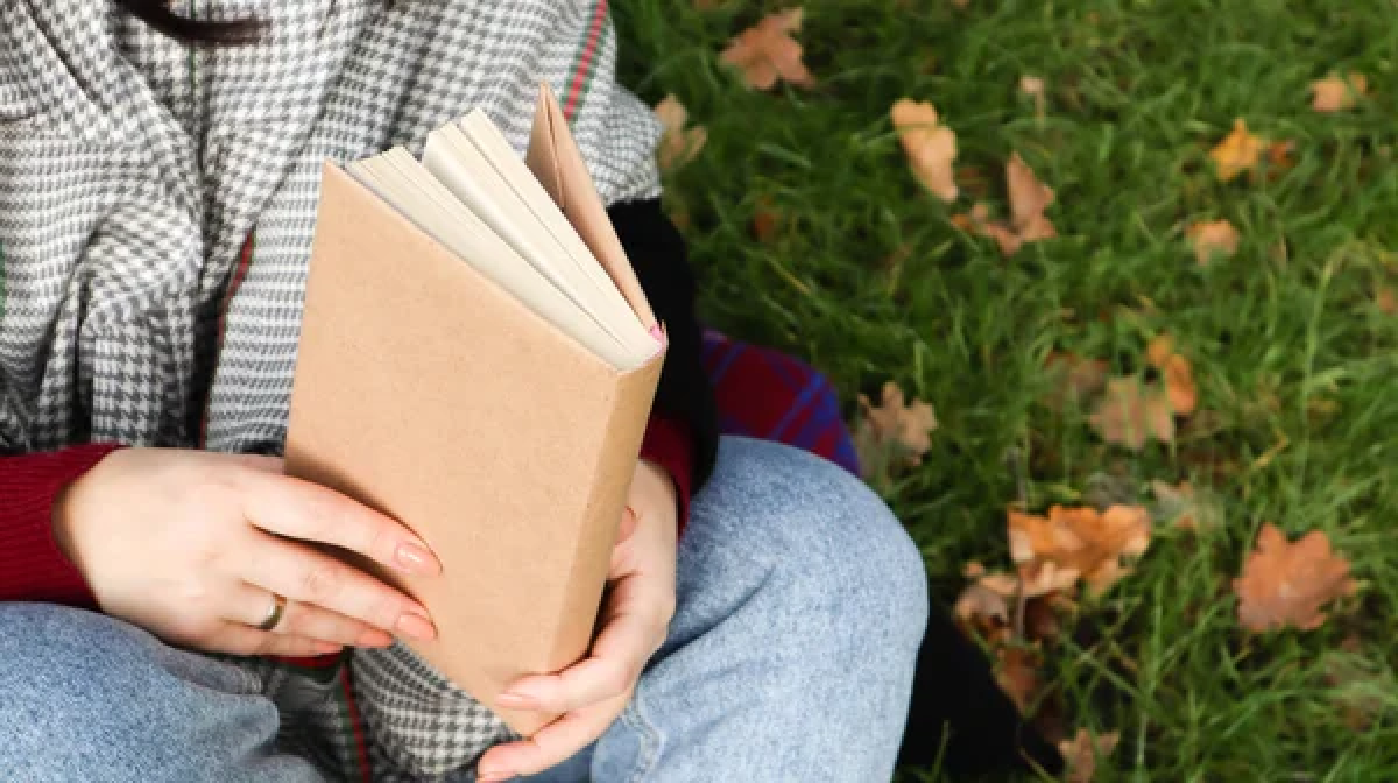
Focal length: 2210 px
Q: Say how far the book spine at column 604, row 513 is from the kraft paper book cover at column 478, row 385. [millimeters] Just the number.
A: 72
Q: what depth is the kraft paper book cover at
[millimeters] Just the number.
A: 872
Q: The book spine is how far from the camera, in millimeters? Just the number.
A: 886
